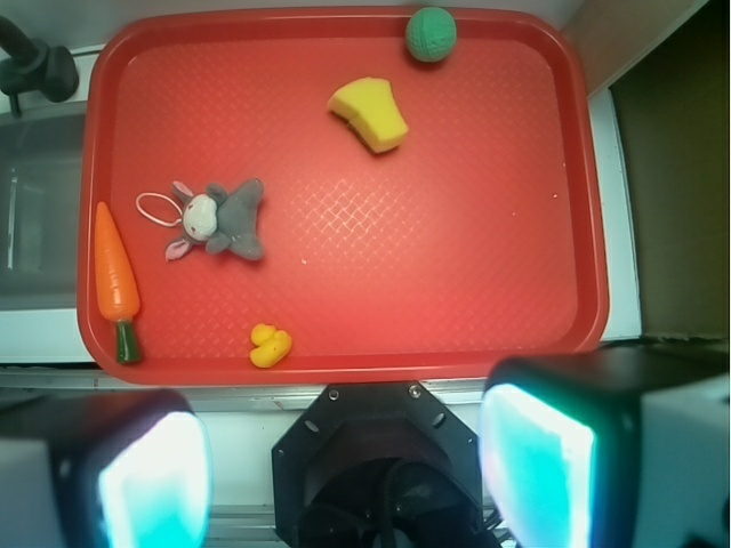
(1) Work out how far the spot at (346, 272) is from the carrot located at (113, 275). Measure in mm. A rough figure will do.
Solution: 172 millimetres.
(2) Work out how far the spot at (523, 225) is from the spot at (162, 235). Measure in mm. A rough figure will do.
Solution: 286 millimetres.
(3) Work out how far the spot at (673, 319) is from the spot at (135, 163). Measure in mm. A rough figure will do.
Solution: 443 millimetres.
